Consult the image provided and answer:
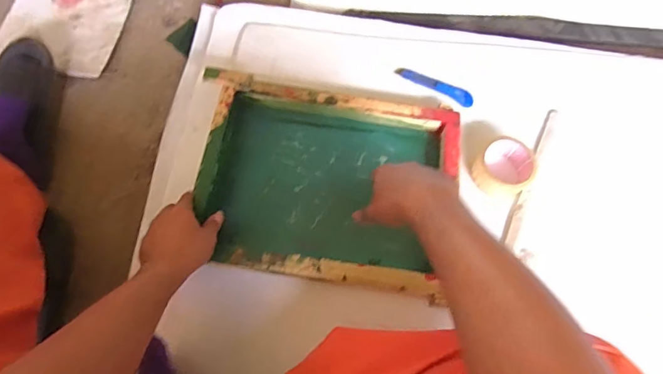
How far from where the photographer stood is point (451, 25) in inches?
35.90

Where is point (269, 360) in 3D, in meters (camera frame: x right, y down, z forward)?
(-0.092, 0.256, 0.668)

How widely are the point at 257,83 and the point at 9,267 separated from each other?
422 millimetres

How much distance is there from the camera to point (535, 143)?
76.5 centimetres

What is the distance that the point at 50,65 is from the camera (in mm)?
762

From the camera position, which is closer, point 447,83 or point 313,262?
point 313,262

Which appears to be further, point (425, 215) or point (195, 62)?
point (195, 62)

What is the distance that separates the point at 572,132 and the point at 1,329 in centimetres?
86.0

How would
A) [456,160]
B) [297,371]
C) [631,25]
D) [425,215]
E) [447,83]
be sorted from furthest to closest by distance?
[631,25] > [447,83] > [456,160] > [297,371] > [425,215]

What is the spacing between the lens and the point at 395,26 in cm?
86.3

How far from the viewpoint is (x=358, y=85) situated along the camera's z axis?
77.6 cm

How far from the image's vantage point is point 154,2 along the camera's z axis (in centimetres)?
90.0

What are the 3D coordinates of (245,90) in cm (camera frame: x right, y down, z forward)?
(-13.9, -15.6, 73.0)

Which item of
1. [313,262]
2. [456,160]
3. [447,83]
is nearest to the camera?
[313,262]

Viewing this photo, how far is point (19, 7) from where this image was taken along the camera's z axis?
0.87 metres

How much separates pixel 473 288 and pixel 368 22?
645 mm

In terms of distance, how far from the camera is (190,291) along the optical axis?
0.65 m

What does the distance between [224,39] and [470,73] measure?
44.7 centimetres

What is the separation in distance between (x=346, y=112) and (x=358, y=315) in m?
0.32

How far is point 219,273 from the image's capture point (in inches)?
25.95

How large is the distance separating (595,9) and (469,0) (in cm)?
26.1

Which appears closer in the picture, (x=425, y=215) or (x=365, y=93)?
(x=425, y=215)

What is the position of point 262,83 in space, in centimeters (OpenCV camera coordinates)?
(-11.1, -16.7, 72.6)
